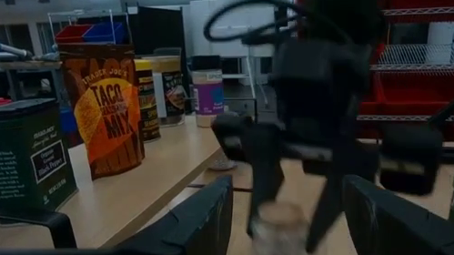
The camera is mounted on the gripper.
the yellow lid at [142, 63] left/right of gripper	left
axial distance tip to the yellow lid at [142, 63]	0.29 meters
